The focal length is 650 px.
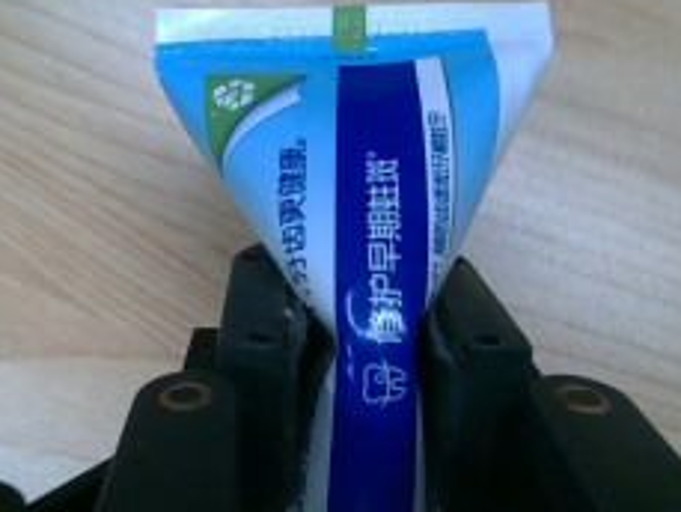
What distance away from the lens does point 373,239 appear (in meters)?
0.078

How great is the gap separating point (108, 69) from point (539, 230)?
95 mm

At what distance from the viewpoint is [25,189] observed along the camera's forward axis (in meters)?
0.127

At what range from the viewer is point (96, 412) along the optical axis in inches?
4.83

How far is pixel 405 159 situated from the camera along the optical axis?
7.9 cm

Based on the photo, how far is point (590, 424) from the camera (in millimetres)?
67

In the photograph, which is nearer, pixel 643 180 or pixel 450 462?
pixel 450 462

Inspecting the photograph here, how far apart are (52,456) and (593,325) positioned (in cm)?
11.0

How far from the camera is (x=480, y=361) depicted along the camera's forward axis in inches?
2.85

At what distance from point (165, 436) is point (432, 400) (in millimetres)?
33

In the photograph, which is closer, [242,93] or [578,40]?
[242,93]

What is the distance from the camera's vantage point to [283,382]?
0.241 feet

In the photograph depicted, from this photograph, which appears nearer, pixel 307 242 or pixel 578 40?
pixel 307 242

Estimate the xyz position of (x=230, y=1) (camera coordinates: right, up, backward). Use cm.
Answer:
(-2.3, 5.4, -13.6)

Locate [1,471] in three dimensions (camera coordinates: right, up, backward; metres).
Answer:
(-0.066, -0.042, -0.120)

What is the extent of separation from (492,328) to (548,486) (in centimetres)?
2.0

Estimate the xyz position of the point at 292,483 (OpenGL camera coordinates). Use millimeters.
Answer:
(-6, -27, -77)

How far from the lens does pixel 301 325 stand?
0.080 meters

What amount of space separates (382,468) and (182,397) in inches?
1.00

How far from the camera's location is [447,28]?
0.270 feet
